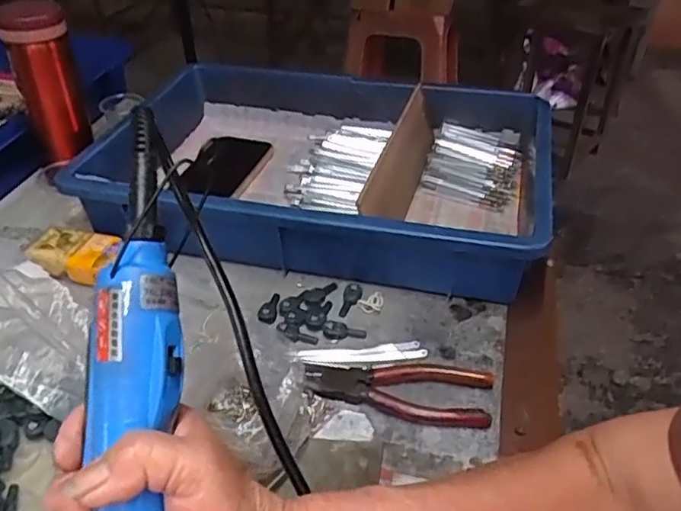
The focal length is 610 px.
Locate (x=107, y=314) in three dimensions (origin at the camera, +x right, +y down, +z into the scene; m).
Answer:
(-0.098, 0.025, 0.255)

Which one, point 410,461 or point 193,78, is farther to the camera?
point 193,78

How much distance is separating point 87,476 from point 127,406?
31 mm

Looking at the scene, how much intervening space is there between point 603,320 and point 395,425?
106.3cm

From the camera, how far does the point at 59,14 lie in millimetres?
556

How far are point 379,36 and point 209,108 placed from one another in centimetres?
117.3

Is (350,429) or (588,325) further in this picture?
(588,325)

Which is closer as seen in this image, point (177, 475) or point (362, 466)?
point (177, 475)

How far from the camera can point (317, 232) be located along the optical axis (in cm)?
49.2

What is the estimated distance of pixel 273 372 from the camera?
1.360 ft

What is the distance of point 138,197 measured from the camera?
0.271 m

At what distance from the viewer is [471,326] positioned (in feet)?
1.616

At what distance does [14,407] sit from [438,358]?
30.9cm

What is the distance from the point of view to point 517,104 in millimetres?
639

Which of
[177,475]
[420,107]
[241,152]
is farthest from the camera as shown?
[241,152]

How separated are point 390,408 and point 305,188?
26.3 centimetres

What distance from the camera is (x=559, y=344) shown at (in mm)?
1334

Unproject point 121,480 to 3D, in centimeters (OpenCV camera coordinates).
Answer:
(-8.4, 8.6, 23.3)

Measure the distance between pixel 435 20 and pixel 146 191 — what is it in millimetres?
1412

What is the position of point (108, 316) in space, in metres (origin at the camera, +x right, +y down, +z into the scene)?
(-0.097, 0.026, 0.255)

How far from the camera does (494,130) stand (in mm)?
664

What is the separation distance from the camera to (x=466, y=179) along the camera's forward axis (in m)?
0.631

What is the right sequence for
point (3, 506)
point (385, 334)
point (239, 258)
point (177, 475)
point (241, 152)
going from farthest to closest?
1. point (241, 152)
2. point (239, 258)
3. point (385, 334)
4. point (3, 506)
5. point (177, 475)
